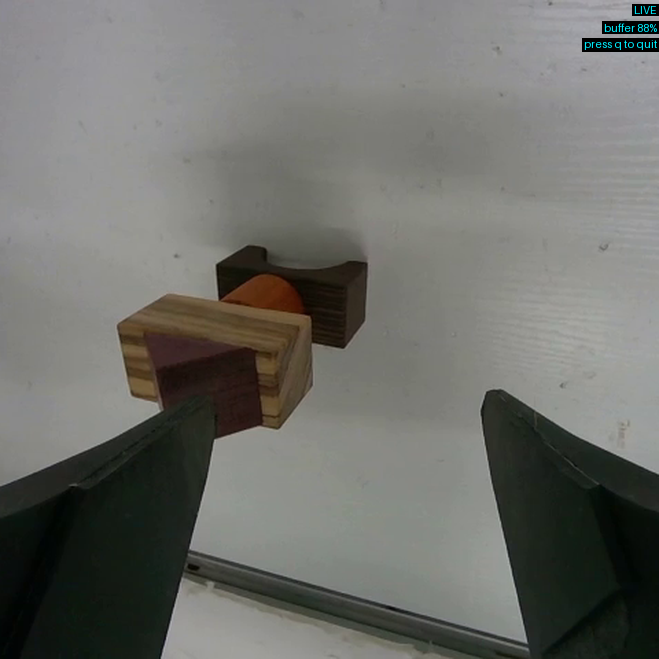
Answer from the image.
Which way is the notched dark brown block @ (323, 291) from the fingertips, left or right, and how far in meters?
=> 0.012 meters to the left
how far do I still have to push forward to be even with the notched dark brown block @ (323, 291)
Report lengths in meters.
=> about 0.071 meters
